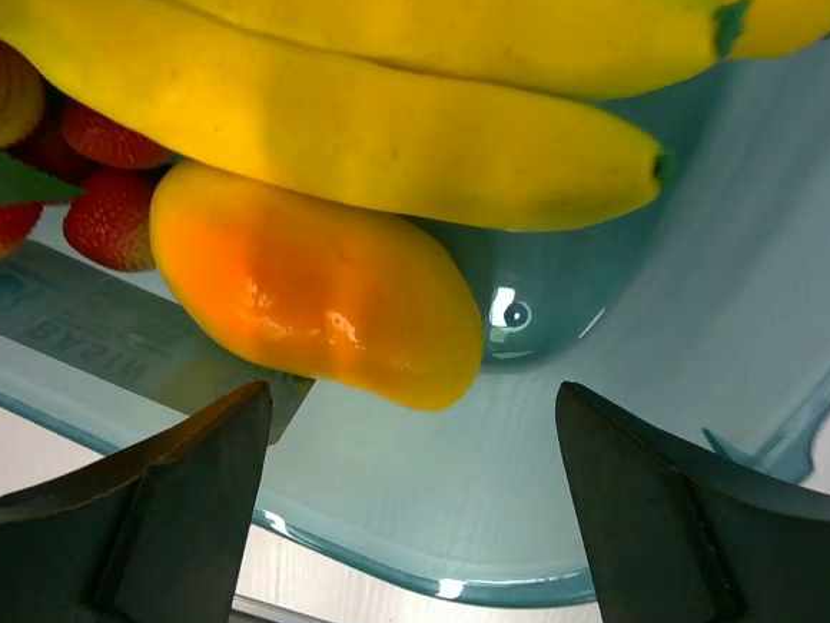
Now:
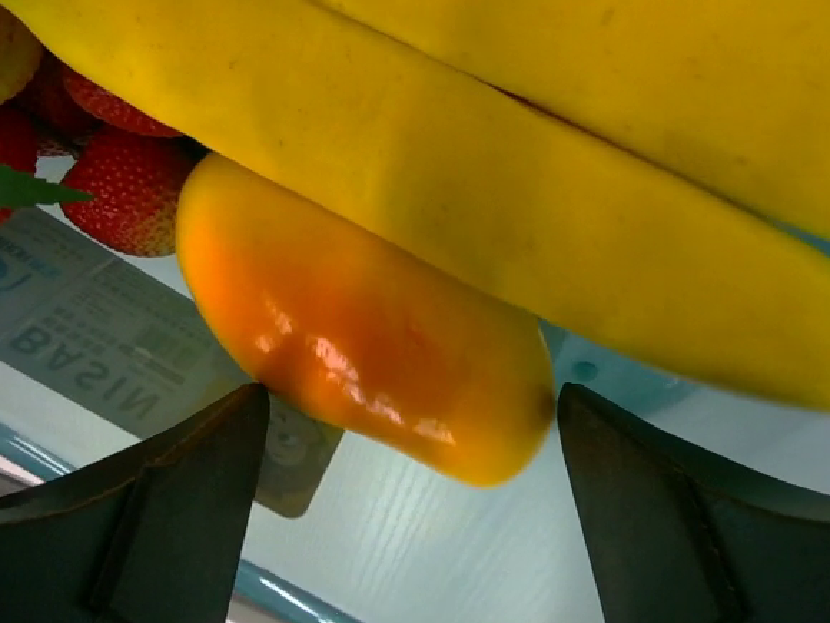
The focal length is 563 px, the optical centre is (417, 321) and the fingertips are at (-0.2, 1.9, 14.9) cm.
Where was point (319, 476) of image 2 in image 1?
[291, 415]
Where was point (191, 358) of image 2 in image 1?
[175, 340]
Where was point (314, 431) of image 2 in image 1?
[283, 387]
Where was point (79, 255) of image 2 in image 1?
[82, 276]
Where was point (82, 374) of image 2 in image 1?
[85, 352]
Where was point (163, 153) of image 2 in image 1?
[142, 183]
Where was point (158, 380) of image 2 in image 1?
[148, 355]
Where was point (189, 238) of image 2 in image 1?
[161, 223]
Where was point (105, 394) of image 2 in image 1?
[105, 364]
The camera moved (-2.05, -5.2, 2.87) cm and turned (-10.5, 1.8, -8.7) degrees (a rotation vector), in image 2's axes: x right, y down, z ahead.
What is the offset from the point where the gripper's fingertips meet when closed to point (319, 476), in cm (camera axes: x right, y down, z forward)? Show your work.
Same point in image 1: (291, 415)
Lens distortion: small
Corrected for the turn = (291, 415) rotated by (10.5, -1.8, 8.7) degrees = (269, 290)
Disparity in y = 290 - 476 = -186 px
Pixels from centre = 290 - 321 = -31 px
Depth = (focal length * move down - pixels from centre * move ahead) / disparity = (563 * (-5.2) - (-31) * 2.87) / (-186) = (-2927.6 - (-88.97)) / (-186) = -2838.63 / (-186) = 15.3 cm
Right of the camera = (x - centre x) * depth / focal length = (319 - 417) * 15.3 / 563 = -2.7 cm
Down from the camera = (y - centre y) * depth / focal length = (476 - 321) * 15.3 / 563 = 4.2 cm
Offset = (right, down, depth) - fingertips = (-2.7, 4.2, 15.3) - (-0.2, 1.9, 14.9) = (-2.5, 2.3, 0.4) cm
If I closed now, would that point be between the fingertips? maybe
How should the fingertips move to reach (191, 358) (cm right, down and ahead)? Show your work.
Same point in image 1: (175, 340)
Lens distortion: small
Corrected for the turn = (175, 340) rotated by (10.5, -1.8, 8.7) degrees = (157, 196)
Disparity in y = 196 - 358 = -162 px
Pixels from centre = 196 - 321 = -125 px
Depth = (focal length * move down - pixels from centre * move ahead) / disparity = (563 * (-5.2) - (-125) * 2.87) / (-162) = (-2927.6 - (-358.75)) / (-162) = -2568.85 / (-162) = 15.9 cm
Right of the camera = (x - centre x) * depth / focal length = (191 - 417) * 15.9 / 563 = -6.4 cm
Down from the camera = (y - centre y) * depth / focal length = (358 - 321) * 15.9 / 563 = 1.0 cm
Offset = (right, down, depth) - fingertips = (-6.4, 1.0, 15.9) - (-0.2, 1.9, 14.9) = (-6.2, -0.9, 1.0) cm
If I closed now, would that point be between the fingertips? no
